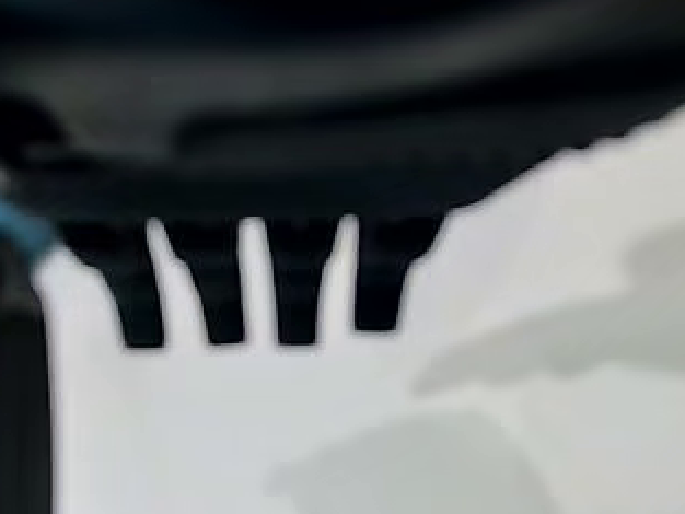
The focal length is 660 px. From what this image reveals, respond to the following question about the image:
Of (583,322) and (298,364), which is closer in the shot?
(583,322)

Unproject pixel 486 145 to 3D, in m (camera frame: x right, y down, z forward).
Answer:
(0.014, -0.010, 0.067)

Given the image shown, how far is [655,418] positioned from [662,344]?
0.024 metres

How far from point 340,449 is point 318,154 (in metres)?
0.233

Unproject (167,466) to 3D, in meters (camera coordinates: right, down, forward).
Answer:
(-0.098, 0.117, 0.350)

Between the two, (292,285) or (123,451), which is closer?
(292,285)

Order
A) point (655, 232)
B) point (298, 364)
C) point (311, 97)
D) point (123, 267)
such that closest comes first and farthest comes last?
1. point (311, 97)
2. point (123, 267)
3. point (655, 232)
4. point (298, 364)

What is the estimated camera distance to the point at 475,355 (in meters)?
0.253

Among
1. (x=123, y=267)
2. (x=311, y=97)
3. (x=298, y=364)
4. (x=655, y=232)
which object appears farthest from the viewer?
(x=298, y=364)

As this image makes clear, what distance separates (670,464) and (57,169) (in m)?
0.207

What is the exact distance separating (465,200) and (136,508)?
0.342 metres

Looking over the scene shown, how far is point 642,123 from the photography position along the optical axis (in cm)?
6.7

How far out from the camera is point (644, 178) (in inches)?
9.22

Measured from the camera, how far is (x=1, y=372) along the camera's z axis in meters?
0.069

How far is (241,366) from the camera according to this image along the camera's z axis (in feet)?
1.080

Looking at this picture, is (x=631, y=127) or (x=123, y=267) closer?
(x=631, y=127)

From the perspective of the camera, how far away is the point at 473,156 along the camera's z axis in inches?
2.70

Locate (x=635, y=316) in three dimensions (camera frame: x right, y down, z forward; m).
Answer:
(0.095, 0.020, 0.223)

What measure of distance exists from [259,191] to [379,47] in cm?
2.4

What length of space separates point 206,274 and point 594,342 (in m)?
0.160

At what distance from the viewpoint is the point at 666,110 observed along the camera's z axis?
0.065 metres

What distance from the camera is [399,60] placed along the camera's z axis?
0.054m

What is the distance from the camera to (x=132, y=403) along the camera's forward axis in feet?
1.251
